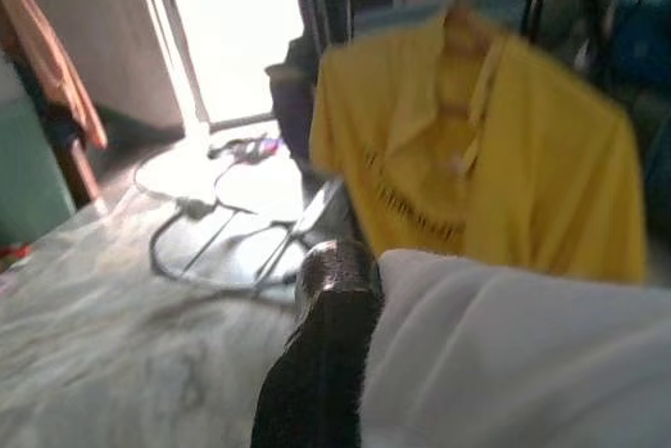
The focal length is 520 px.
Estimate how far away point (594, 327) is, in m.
0.06
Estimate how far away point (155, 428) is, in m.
1.09
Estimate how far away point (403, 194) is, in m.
0.62
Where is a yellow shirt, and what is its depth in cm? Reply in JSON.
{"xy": [525, 182], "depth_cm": 56.7}
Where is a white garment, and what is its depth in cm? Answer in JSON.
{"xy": [542, 411], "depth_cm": 5.9}
